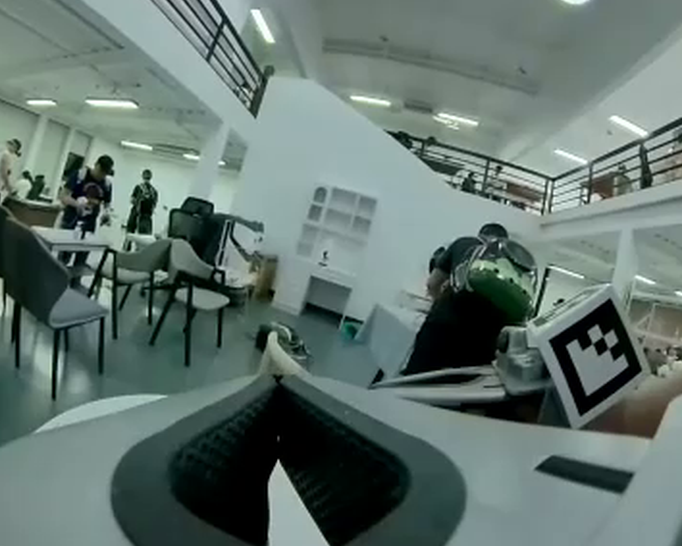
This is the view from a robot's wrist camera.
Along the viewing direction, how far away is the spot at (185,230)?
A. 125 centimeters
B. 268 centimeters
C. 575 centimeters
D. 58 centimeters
B
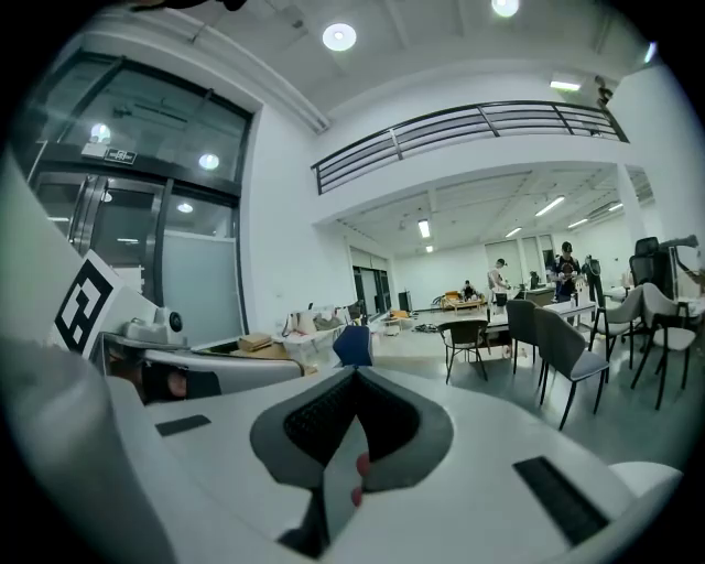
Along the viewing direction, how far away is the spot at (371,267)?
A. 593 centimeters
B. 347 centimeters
A
